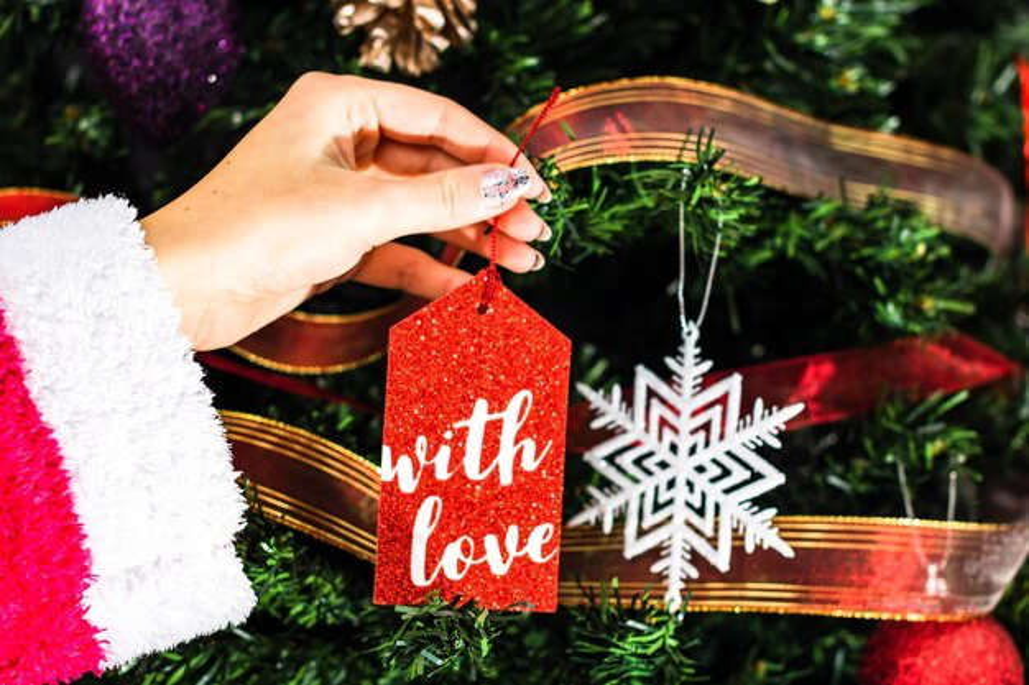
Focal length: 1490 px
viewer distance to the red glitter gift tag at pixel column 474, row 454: 51.9 cm
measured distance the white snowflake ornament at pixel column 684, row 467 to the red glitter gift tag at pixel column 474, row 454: 8.4 cm
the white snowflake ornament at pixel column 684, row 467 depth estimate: 55.1 cm
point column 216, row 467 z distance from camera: 50.6 cm
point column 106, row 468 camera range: 49.1 cm
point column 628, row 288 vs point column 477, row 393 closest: Point column 477, row 393
